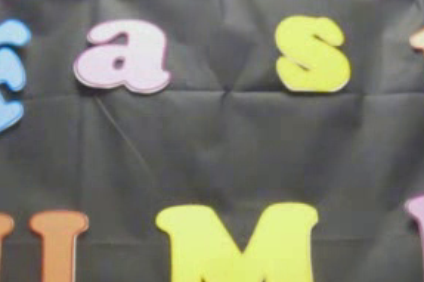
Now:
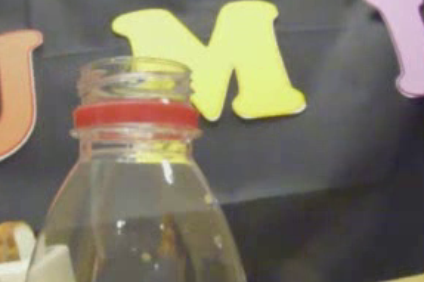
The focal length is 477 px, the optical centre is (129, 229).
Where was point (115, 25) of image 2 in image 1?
[159, 219]
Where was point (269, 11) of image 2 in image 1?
[310, 216]
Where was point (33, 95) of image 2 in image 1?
[72, 281]
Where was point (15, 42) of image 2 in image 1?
[62, 222]
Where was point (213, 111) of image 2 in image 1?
out of view
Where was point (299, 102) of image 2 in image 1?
out of view
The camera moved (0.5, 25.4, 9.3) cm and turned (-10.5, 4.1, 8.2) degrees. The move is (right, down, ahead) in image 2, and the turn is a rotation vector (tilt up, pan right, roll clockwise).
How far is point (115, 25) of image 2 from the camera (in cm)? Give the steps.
Same point in image 1: (159, 219)
Lens distortion: too large to triangulate
Depth ≈ 85.6 cm
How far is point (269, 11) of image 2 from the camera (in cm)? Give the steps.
Same point in image 1: (310, 216)
Lens distortion: too large to triangulate
Depth ≈ 83.6 cm
